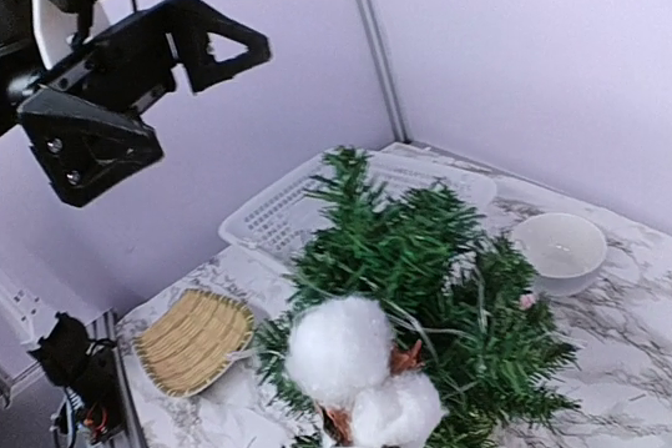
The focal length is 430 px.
Q1. Distance, the white bowl seen at (562, 245) to the white cotton boll seen at (340, 341)?
A1. 480 millimetres.

Q2. the white cotton boll seen at (340, 341), width
A2. 27 millimetres.

Q3. what is distance of the white cotton boll seen at (340, 341) to the camera
A3. 95 millimetres.

